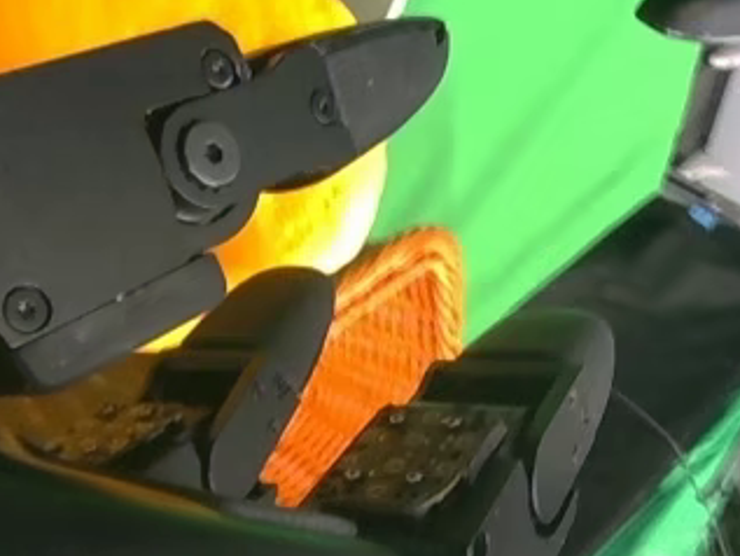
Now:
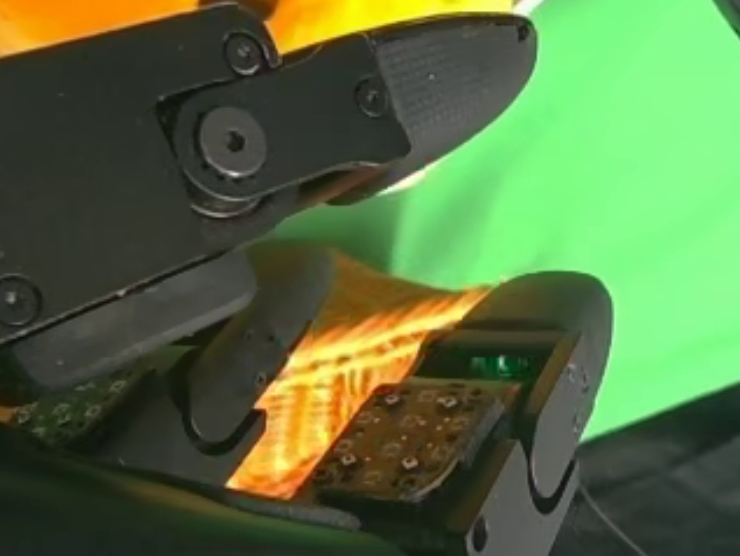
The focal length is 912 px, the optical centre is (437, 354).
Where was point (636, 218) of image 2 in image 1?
[511, 98]
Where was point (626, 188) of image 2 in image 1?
[495, 74]
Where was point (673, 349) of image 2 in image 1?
[576, 199]
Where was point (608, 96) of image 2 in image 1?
out of view
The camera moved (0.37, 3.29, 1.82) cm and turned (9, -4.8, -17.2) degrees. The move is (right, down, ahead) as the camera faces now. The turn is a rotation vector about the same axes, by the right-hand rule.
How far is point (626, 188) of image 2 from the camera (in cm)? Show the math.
In image 1: (495, 74)
Lens distortion: small
Without the rotation = (495, 74) rotated by (-9, 4.8, 17.2) degrees = (626, 260)
Parallax in y = 260 - 188 = 72 px
Pixels from centre = 260 - 354 = -94 px
Depth = (focal length * move down - pixels from centre * move ahead) / parallax = (912 * 3.29 - (-94) * 1.82) / 72 = (3000.48 - (-171.08)) / 72 = 3171.56 / 72 = 44.0 cm
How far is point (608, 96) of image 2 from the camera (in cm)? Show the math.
In image 1: out of view, so can't triangulate
Depth by eye ≈ 39.1 cm
